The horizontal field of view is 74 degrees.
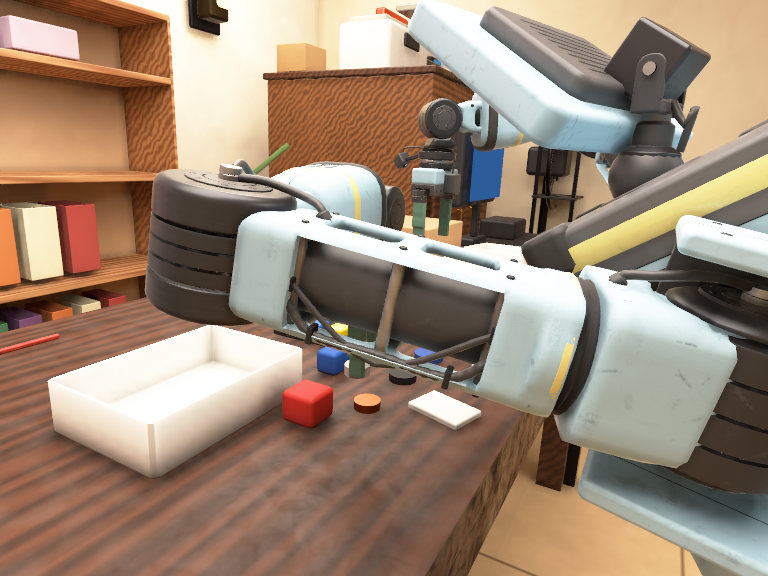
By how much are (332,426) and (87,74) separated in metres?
2.182

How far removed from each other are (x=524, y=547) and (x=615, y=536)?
320 millimetres

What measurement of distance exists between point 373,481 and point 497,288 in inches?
17.48

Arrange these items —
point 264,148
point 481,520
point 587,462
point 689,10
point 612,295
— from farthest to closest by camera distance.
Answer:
point 264,148 → point 689,10 → point 481,520 → point 587,462 → point 612,295

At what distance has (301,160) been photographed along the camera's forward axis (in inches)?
126.24

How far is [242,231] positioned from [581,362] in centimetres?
21.3

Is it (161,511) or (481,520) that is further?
(481,520)

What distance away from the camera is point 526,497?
181.5 centimetres

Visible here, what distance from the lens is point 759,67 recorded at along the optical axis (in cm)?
288.8

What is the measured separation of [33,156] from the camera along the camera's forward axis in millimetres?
2291

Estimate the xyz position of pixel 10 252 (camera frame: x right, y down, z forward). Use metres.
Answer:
(-1.480, -0.141, 2.005)

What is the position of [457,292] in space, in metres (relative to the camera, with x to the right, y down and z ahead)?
(0.044, 0.003, 0.303)

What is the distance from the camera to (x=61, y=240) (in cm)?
223.1

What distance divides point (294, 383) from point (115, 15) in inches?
90.02

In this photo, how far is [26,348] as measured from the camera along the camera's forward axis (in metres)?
1.009

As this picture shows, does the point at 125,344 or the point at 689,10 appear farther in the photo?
the point at 689,10

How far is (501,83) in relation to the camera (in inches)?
17.99

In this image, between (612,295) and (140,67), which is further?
(140,67)

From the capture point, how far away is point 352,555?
1.715 ft

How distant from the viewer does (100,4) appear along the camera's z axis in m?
2.133

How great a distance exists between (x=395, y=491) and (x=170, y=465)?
286 mm

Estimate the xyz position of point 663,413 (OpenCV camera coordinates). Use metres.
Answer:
(0.148, 0.067, 0.268)

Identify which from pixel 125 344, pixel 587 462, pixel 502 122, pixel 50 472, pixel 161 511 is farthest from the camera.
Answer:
pixel 125 344
